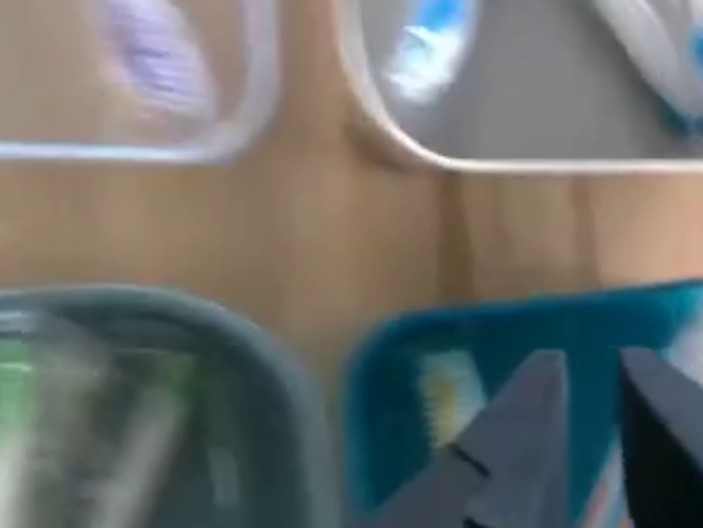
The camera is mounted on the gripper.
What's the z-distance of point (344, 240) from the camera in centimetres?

22.8 cm

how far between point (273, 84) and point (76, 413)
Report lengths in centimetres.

10.0 cm

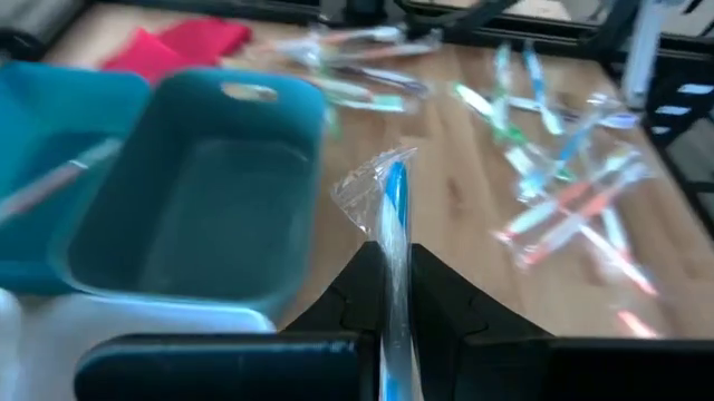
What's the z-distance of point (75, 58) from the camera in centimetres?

40.8 cm

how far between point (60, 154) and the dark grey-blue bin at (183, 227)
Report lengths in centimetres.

16.5 cm

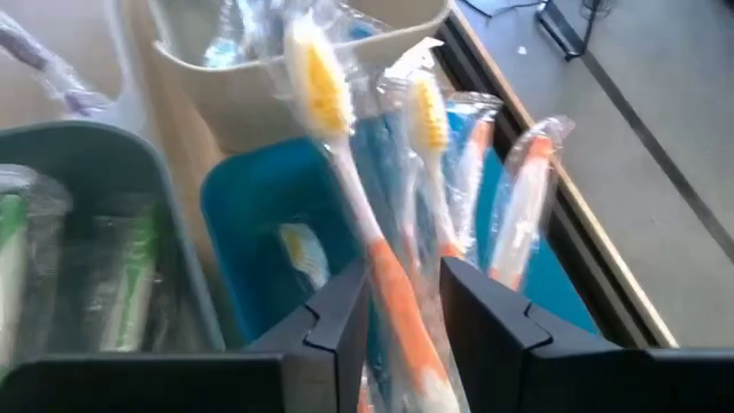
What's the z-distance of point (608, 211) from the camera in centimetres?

127.1 cm

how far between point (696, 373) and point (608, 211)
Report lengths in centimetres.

146.0 cm

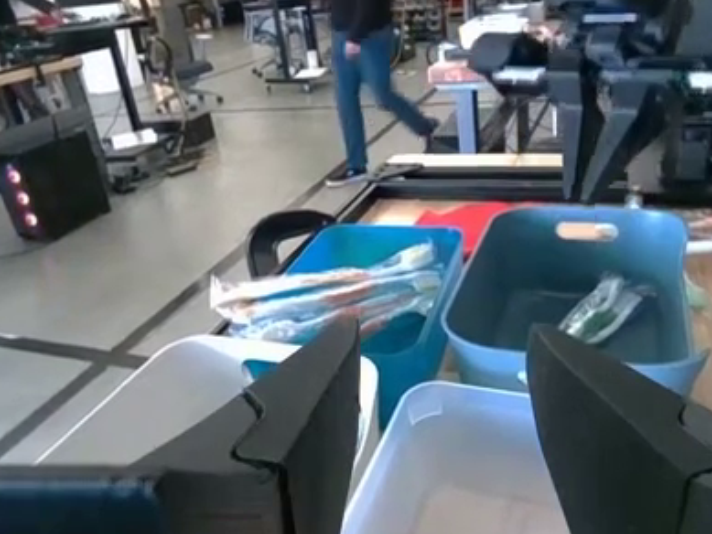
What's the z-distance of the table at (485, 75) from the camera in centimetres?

38.6 cm

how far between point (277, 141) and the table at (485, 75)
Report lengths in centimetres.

422.7 cm

